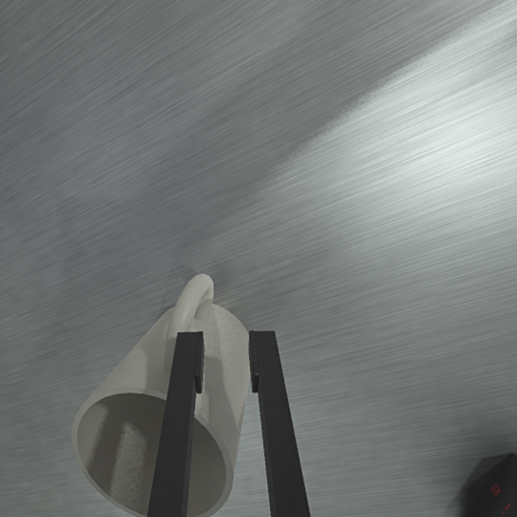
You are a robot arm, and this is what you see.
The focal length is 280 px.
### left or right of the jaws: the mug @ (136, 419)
left

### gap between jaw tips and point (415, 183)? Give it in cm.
roughly 13.7 cm

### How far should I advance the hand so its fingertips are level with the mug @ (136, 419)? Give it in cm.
roughly 0.9 cm

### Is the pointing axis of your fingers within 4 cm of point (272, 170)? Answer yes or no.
no

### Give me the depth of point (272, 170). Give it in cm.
roughly 17.1 cm

